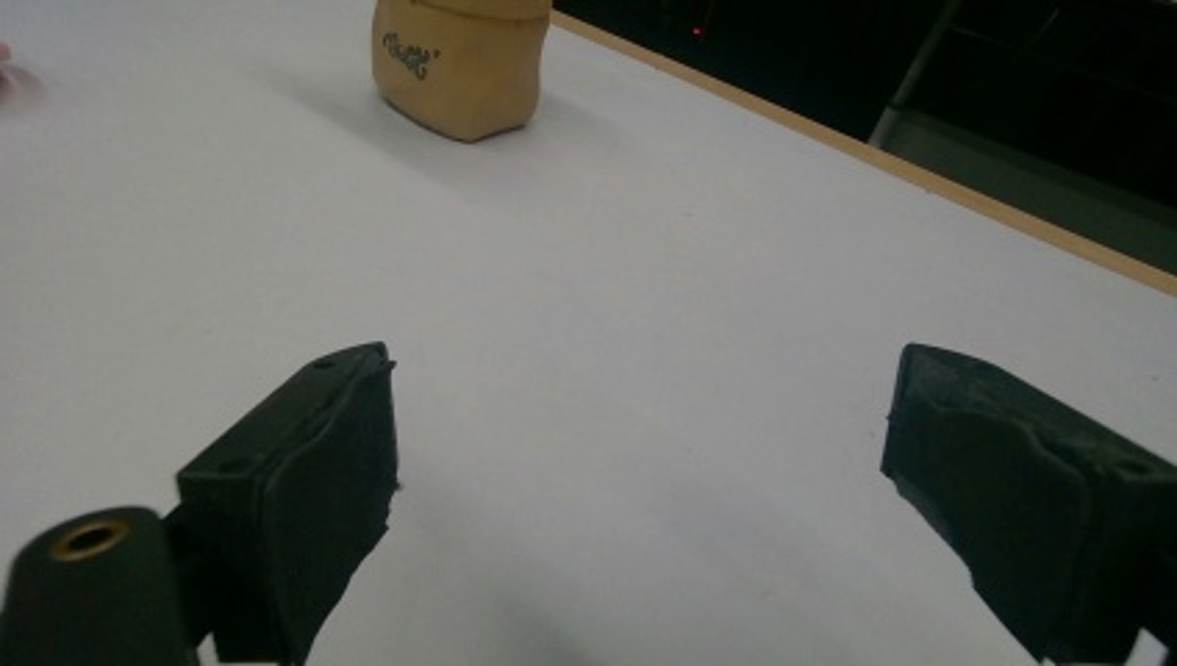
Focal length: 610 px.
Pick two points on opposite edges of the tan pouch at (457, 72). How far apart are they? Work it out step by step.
Actual size ≈ 8.2 cm
Edge pixels: (373, 72), (539, 72)
Apparent size = 539 − 373 = 166 px
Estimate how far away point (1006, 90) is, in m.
1.38
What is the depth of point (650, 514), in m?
0.16
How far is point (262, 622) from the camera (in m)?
0.06
